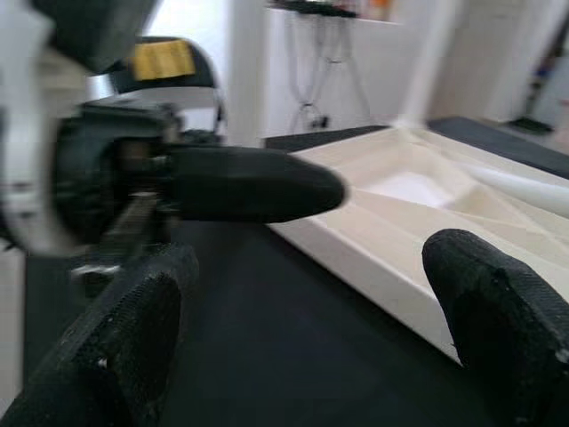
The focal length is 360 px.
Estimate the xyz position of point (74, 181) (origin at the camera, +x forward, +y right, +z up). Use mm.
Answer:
(111, -64, 8)

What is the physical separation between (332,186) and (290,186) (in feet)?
0.058

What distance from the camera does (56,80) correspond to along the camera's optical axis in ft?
0.352

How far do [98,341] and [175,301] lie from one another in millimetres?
23

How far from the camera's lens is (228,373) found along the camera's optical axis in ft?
0.747

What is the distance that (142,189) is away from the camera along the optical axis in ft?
0.405

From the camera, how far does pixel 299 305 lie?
0.936ft

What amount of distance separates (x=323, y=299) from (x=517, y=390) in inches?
9.16

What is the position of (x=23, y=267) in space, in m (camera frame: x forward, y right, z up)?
(0.279, -0.201, -0.045)

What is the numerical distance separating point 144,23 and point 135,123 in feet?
0.118

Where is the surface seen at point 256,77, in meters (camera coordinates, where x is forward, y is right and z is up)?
(0.334, -0.025, 0.121)

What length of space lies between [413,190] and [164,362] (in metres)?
0.435

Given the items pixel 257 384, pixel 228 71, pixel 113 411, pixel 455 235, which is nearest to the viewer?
pixel 113 411

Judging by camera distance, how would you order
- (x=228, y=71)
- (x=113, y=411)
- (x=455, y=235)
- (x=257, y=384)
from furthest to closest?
(x=228, y=71) > (x=257, y=384) > (x=455, y=235) > (x=113, y=411)

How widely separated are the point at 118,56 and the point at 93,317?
0.090 metres

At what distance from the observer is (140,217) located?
0.119m

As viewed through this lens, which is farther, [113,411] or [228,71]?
[228,71]

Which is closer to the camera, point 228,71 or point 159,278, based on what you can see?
point 159,278

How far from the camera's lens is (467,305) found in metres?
0.079

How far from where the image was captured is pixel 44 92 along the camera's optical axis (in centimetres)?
10.5

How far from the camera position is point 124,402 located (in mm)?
62

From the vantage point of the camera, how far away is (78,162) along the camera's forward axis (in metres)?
0.111

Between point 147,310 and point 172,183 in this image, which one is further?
point 172,183
